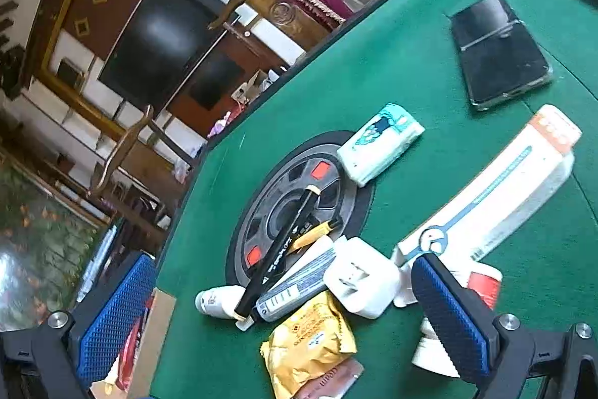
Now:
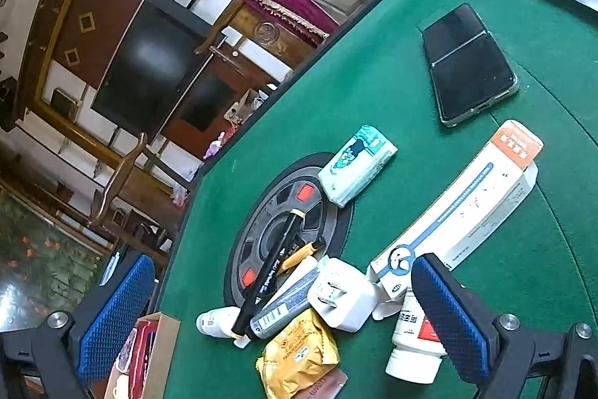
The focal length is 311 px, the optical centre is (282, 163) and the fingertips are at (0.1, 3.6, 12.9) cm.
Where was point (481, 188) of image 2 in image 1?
[519, 171]
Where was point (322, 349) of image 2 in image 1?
[339, 336]
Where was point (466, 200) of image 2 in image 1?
[504, 182]
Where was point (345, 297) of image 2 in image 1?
[367, 280]
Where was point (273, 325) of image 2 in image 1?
[282, 307]
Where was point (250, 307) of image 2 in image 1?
[256, 287]
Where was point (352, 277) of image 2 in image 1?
[374, 259]
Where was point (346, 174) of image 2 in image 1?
[369, 151]
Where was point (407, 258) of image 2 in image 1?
[440, 240]
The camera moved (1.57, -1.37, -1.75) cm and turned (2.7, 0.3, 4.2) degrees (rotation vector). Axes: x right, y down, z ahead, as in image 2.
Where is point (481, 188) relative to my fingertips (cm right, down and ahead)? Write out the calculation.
Match in image 1: (519, 171)
Lens distortion: too large to triangulate
Depth by eye ≈ 15.4 cm
Right of the camera ≈ 11.6 cm
Down from the camera ≈ 1.5 cm
From the fingertips = (right, down, depth) - fingertips = (11.6, 1.5, 15.4) - (0.1, 3.6, 12.9) = (11.5, -2.1, 2.5) cm
Would the fingertips close on that exact spot? no
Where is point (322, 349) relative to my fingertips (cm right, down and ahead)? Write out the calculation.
Match in image 1: (339, 336)
Lens distortion: too large to triangulate
Depth by eye ≈ 17.8 cm
Right of the camera ≈ 2.6 cm
Down from the camera ≈ 12.2 cm
From the fingertips = (right, down, depth) - fingertips = (2.6, 12.2, 17.8) - (0.1, 3.6, 12.9) = (2.5, 8.6, 4.9) cm
Would the fingertips close on that exact spot? no
